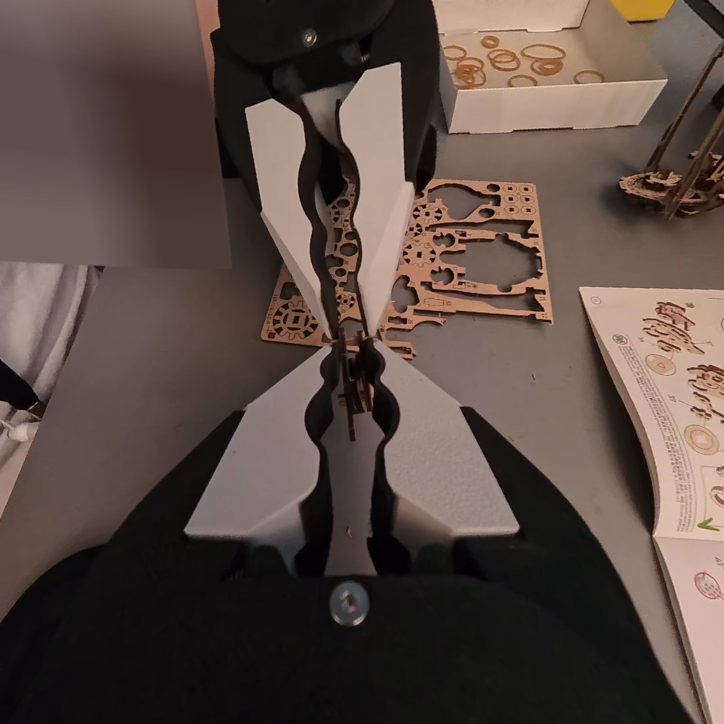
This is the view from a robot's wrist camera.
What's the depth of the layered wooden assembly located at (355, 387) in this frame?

The depth is 0.143 metres.

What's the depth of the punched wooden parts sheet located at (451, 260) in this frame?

The depth is 0.242 metres.

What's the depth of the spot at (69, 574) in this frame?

The depth is 0.140 metres.

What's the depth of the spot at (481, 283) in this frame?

The depth is 0.226 metres.

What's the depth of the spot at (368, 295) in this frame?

The depth is 0.145 metres.

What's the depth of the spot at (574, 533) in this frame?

The depth is 0.063 metres.

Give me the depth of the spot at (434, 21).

0.122 metres, roughly.

